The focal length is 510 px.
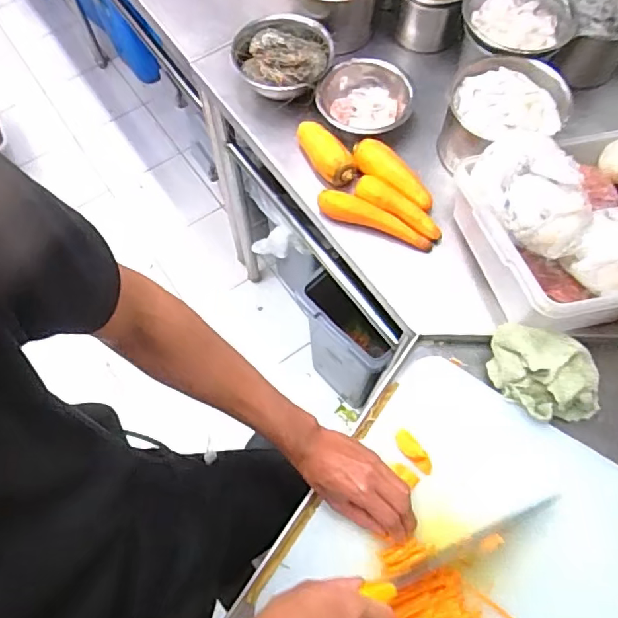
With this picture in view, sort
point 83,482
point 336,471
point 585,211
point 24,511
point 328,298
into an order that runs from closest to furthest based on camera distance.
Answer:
1. point 24,511
2. point 83,482
3. point 336,471
4. point 585,211
5. point 328,298

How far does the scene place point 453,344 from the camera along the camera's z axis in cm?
73.0

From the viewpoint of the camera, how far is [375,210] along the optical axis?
0.784 m

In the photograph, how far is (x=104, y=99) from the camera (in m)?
2.214

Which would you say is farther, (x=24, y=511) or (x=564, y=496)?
(x=564, y=496)

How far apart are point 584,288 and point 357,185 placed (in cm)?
35.4

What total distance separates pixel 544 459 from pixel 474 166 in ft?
1.310

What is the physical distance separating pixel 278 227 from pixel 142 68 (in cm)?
138.2

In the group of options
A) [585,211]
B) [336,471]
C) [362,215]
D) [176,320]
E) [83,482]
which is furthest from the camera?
[362,215]

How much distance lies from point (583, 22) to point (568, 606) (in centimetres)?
83.6

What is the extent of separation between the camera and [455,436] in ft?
2.279

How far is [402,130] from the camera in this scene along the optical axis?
0.884 metres

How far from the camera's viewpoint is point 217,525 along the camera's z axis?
1.869 feet

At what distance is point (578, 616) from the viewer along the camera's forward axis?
590 mm

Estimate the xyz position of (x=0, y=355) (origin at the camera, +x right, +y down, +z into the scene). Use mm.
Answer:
(-171, 26, 279)

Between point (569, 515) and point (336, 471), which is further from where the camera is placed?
point (569, 515)

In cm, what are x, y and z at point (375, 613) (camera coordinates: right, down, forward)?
(6.0, 27.8, 47.1)

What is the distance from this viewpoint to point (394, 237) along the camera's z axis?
794mm

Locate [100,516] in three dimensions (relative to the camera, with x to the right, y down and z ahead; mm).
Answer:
(-153, 152, 370)

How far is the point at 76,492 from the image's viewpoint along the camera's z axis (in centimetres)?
34.7

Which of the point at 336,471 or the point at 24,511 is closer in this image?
the point at 24,511

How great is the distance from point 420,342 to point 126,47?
2.028m

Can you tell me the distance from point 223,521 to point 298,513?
0.297ft
